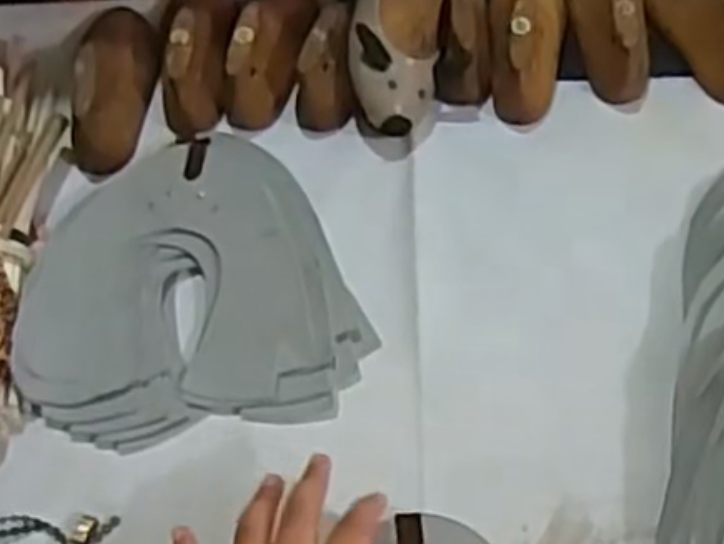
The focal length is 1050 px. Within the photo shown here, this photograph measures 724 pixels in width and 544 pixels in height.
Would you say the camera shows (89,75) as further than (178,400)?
Yes

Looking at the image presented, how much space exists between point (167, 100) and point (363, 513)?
327 millimetres

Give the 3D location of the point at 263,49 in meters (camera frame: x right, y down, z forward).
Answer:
(-0.063, -0.144, 0.677)

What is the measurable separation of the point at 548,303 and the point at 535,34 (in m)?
0.181

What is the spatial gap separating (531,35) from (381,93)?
10.4cm

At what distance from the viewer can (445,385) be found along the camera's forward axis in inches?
22.75

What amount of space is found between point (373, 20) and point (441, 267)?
0.164 m

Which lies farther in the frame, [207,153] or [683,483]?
[207,153]

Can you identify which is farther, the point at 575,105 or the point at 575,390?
the point at 575,105

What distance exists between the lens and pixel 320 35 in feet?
2.176

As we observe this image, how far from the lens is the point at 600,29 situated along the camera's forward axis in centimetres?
67.1

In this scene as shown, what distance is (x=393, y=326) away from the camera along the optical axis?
1.962 ft

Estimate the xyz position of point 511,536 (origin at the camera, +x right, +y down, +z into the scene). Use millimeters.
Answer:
(76, 134, 526)

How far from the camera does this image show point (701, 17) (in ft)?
2.207

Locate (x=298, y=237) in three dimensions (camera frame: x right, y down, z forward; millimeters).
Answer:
(-37, -21, 619)

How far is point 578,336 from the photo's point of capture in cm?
59.1

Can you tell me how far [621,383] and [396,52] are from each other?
9.83 inches

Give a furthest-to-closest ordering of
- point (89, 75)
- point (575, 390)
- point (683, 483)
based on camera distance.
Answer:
point (89, 75)
point (575, 390)
point (683, 483)

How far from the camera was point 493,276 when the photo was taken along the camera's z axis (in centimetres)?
61.7

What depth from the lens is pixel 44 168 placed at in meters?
0.667

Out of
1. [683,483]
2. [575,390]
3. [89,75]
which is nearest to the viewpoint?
[683,483]

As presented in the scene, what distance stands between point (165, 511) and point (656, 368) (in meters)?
0.274

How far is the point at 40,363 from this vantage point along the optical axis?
0.596m
